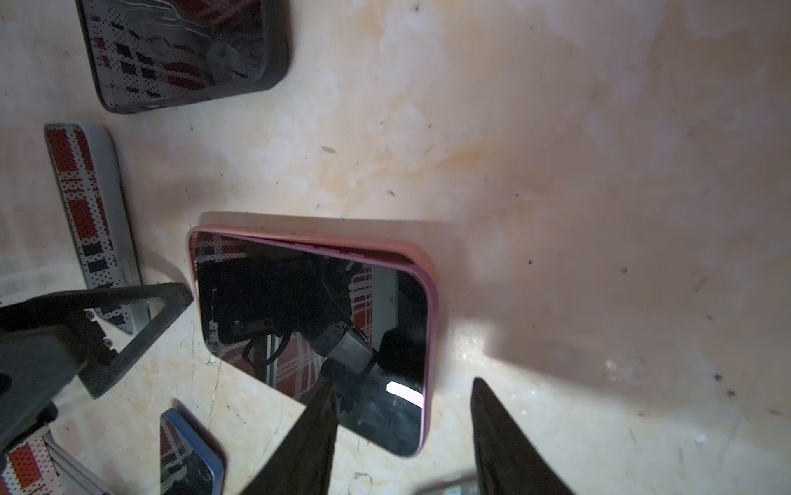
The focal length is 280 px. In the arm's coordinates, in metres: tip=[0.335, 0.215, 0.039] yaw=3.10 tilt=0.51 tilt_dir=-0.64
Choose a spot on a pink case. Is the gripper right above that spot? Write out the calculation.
Pink case: at (369, 251)
Spot straight below the gripper: (416, 368)
Error right in the picture ≈ -0.022 m
Error up in the picture ≈ 0.042 m
Picture right, in the arm's axes = (cos(yaw), sin(yaw)) = (cos(3.10), sin(3.10)) = (-0.999, 0.042)
Picture up, in the arm's axes = (-sin(yaw), cos(yaw)) = (-0.042, -0.999)
Move = error right × picture right + error up × picture up = -0.022 × (-0.999, 0.042) + 0.042 × (-0.042, -0.999) = (0.020, -0.043) m
Target = tip + move = (0.335, 0.215) + (0.020, -0.043) = (0.355, 0.172) m
Length of the move = √(0.020² + (-0.043)²) = 0.047 m
Lined up (within 0.02 m)? 0.047 ≥ 0.02, so no
